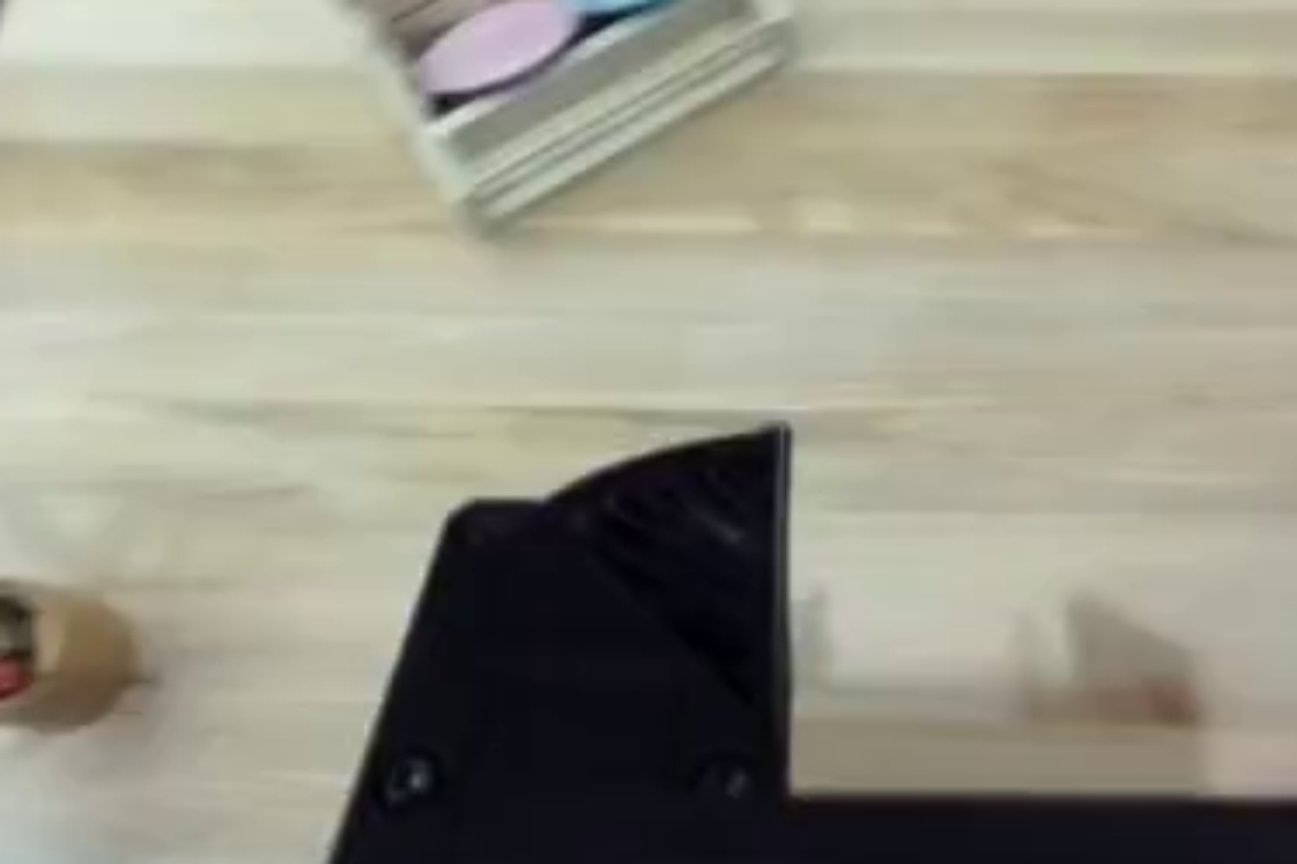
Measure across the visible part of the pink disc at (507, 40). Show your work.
Physical size ≈ 7.7 cm
Edge pixels: (425, 82), (568, 11)
Size in the image = √((568 − 425)² + (82 − 11)²) = 160 px
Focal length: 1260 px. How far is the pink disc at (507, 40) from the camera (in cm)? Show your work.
Distance from the camera = focal length × physical size / size in the image = 1260 × 7.7 / 160 = 60.6 cm
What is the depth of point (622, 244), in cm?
62.0
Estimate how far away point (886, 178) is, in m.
0.62
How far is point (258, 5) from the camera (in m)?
0.68
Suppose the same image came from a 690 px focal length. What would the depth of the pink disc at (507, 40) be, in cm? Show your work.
Distance from the camera = focal length × physical size / size in the image = 690 × 7.7 / 160 = 33.2 cm
